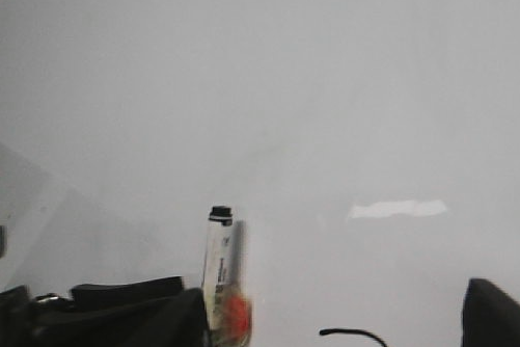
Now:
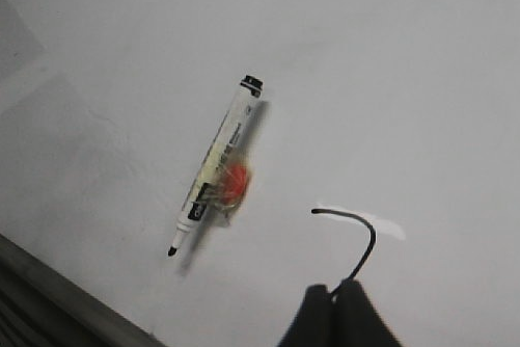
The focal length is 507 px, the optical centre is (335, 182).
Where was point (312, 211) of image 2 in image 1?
[320, 333]
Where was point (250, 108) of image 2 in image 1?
[227, 239]
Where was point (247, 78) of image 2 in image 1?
[214, 210]
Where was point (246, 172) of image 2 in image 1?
[245, 304]
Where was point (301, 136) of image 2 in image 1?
[285, 254]
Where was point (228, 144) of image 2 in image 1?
[218, 284]
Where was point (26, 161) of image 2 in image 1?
hidden
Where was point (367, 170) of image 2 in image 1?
[359, 278]
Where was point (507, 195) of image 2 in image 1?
[506, 280]
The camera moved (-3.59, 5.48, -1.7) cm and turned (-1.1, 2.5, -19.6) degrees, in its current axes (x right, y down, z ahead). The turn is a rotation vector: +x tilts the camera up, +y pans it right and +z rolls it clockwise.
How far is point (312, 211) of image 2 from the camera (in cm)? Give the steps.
Same point in image 1: (320, 333)
Lens distortion: small
Corrected for the turn = (320, 333) rotated by (1.1, -2.5, 19.6) degrees = (250, 306)
Disparity in y = 306 − 211 = 95 px
Pixels from centre = 306 − 182 = 124 px
Depth = (focal length × move down − pixels from centre × move ahead) ÷ disparity = (507 × 5.48 − 124 × (-1.7)) ÷ 95 = (2778.36 − (-210.8)) ÷ 95 = 2989.16 ÷ 95 = 31.5 cm
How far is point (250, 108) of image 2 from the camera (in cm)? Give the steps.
Same point in image 1: (227, 239)
Lens distortion: small
Corrected for the turn = (227, 239) rotated by (1.1, -2.5, 19.6) degrees = (193, 186)
Disparity in y = 186 − 108 = 78 px
Pixels from centre = 186 − 182 = 4 px
Depth = (focal length × move down − pixels from centre × move ahead) ÷ disparity = (507 × 5.48 − 4 × (-1.7)) ÷ 78 = (2778.36 − (-6.8)) ÷ 78 = 2785.16 ÷ 78 = 35.7 cm
